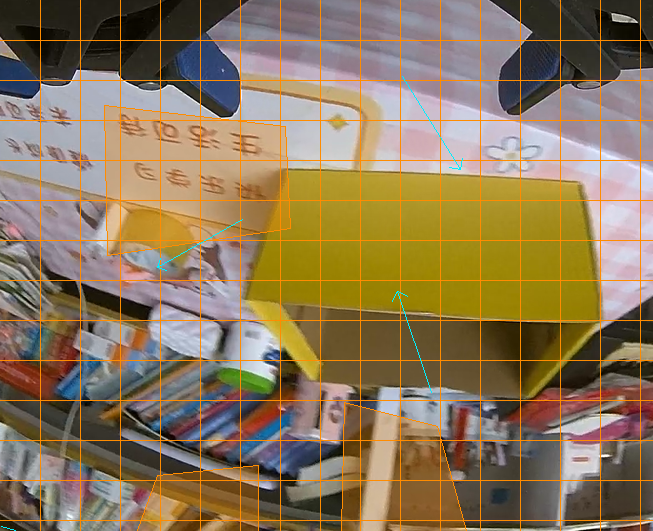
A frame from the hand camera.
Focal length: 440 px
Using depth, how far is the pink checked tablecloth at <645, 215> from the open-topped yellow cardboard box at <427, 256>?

21.0 cm

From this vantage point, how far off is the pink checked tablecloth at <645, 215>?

30.6 cm

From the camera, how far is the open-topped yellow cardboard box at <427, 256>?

28.8 cm

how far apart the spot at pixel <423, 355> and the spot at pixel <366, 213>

21.7 cm

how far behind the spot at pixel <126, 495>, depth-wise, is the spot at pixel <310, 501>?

13.9 cm

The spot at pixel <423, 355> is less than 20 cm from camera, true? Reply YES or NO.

NO

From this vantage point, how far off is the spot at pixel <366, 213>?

32.0 cm

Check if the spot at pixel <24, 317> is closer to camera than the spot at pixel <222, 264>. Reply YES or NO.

NO

